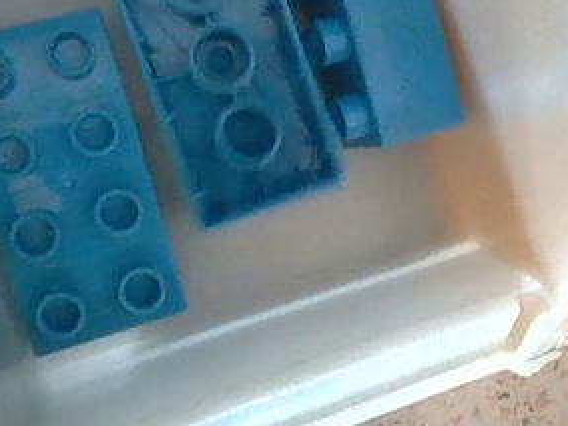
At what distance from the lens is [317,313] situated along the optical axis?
0.163 metres

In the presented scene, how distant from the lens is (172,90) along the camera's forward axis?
0.156 meters

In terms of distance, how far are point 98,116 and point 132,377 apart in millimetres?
53

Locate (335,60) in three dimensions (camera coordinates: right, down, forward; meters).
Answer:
(0.011, -0.031, 0.158)

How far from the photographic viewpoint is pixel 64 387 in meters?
0.159

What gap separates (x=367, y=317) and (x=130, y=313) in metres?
0.048

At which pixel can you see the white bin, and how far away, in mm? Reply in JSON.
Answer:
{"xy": [509, 303], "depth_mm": 151}

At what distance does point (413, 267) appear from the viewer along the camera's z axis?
184 mm

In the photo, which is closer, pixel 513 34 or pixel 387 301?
pixel 513 34

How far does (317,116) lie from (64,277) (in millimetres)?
60

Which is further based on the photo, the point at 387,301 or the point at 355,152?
the point at 355,152

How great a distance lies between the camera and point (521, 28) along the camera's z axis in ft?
0.439

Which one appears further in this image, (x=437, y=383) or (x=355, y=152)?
(x=355, y=152)

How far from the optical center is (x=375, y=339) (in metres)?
0.148

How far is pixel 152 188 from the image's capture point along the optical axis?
16.0 cm

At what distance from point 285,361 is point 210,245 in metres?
0.044

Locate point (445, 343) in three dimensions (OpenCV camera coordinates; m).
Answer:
(0.032, 0.026, 0.151)

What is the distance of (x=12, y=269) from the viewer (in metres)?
0.156
